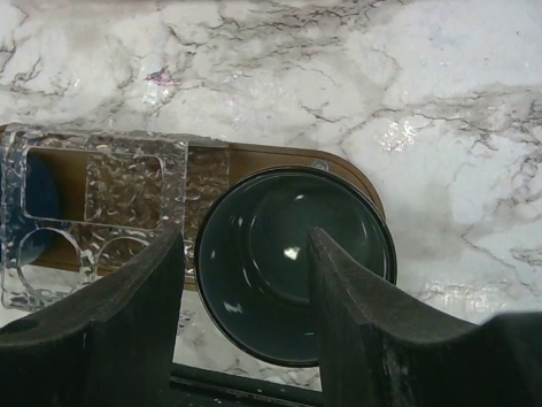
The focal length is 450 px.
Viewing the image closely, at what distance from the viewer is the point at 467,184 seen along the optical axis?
0.295 m

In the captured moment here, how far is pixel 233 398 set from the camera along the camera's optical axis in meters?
0.336

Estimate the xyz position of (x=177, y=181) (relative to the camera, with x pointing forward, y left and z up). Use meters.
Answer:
(0.213, 0.045, 0.011)

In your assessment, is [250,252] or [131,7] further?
[131,7]

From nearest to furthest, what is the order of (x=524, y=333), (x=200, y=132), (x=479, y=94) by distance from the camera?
(x=524, y=333), (x=479, y=94), (x=200, y=132)

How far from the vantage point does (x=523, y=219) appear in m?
0.291

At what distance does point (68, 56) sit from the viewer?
0.334 meters

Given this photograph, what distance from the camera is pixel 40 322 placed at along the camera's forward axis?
0.076 metres

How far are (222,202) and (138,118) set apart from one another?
15.7cm

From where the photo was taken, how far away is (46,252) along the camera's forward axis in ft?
1.041

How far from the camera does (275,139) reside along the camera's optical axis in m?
0.313

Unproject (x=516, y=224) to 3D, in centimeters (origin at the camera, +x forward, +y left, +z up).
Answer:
(29.2, -15.8, -1.4)

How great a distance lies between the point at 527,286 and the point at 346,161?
144mm

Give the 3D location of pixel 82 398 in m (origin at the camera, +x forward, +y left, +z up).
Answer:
(0.067, 0.028, -0.029)

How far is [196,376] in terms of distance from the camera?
339 mm

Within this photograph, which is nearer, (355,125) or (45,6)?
(355,125)

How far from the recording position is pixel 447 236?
0.300 m

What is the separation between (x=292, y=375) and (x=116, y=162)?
0.198m

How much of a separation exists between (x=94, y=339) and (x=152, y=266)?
0.038 metres

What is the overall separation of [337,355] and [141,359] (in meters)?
0.042

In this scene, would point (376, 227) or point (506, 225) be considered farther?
point (506, 225)

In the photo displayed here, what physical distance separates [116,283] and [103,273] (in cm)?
14.0

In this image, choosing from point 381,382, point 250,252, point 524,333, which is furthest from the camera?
point 250,252
